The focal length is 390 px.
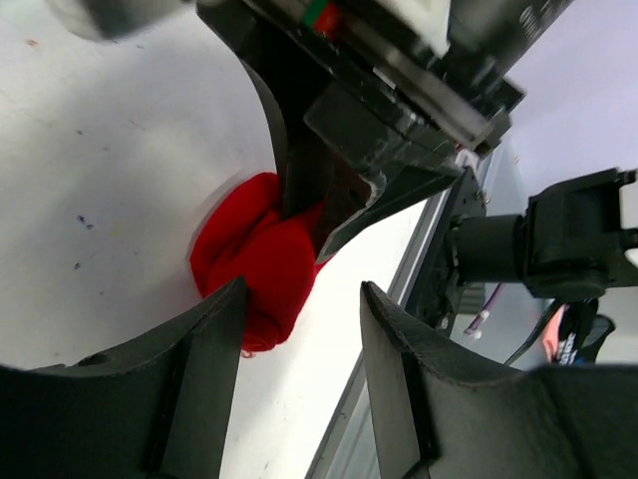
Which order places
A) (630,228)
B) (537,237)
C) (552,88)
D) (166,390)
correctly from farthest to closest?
(552,88) > (537,237) > (630,228) > (166,390)

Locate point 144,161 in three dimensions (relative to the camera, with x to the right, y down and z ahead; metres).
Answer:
(-0.072, -0.034, 0.161)

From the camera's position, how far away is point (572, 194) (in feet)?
0.953

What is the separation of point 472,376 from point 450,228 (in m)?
0.323

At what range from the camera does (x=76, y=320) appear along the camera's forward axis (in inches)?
5.48

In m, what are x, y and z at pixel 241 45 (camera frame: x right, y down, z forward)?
(-0.018, -0.048, 0.094)

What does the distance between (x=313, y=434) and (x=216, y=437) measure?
13.7 cm

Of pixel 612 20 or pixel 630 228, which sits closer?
pixel 630 228

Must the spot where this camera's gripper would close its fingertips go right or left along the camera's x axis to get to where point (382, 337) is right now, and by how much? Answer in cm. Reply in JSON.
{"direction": "right", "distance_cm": 2.2}

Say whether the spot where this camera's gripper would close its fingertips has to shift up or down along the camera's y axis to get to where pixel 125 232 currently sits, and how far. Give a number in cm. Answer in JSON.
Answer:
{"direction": "up", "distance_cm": 2.2}

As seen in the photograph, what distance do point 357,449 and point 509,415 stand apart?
249mm

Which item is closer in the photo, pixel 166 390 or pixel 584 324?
pixel 166 390

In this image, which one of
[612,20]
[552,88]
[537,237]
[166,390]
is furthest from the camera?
[552,88]

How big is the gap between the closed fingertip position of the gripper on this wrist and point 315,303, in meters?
0.090

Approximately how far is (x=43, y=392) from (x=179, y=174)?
14.1 centimetres

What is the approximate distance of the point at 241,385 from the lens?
19.2cm

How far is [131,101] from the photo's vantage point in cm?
15.8

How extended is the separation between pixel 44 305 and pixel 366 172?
120mm

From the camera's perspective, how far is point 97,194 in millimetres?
147

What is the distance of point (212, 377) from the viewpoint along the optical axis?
10.3 centimetres

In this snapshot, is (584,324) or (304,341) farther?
(584,324)

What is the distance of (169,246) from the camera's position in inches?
6.62

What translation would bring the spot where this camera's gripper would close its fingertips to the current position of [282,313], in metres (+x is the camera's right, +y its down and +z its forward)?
(-0.008, 0.011, 0.008)

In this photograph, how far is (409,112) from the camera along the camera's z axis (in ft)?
0.257

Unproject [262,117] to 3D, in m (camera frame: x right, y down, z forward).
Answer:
(-0.030, -0.068, 0.212)

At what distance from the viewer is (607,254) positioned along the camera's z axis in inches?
10.16

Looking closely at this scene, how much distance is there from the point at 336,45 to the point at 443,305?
0.974 ft
